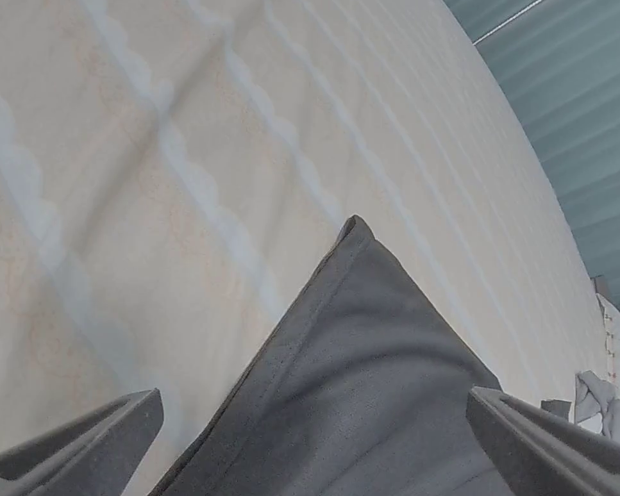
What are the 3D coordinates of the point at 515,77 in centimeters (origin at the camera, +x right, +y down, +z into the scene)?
(91.5, -75.1, 122.2)

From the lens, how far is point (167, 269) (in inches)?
5.49

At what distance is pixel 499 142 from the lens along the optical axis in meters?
0.627

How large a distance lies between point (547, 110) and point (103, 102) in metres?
1.675

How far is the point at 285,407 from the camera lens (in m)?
0.150

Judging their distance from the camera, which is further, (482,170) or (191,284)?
(482,170)

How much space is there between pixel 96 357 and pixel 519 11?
5.650ft

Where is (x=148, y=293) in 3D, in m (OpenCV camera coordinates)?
(-0.068, 0.019, 0.131)

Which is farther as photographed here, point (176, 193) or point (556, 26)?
point (556, 26)

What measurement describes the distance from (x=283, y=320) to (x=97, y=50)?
173 mm

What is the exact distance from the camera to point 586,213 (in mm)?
1349

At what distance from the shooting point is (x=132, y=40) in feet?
0.503

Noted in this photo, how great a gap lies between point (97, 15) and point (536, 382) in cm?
59.3

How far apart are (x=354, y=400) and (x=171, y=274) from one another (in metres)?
0.116

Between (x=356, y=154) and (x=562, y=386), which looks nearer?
(x=356, y=154)

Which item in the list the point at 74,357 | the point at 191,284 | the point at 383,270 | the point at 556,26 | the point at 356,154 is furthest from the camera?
the point at 556,26

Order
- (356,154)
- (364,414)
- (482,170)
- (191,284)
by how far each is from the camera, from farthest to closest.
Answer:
(482,170) → (356,154) → (364,414) → (191,284)

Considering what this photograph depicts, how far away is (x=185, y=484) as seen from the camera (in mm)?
111

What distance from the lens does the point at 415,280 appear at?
259 mm

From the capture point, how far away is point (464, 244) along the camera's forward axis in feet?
1.113

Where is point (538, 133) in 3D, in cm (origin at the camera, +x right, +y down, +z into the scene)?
(105.0, -51.7, 128.8)

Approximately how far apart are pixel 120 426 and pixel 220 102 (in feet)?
0.568

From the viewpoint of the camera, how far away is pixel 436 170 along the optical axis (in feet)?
1.147
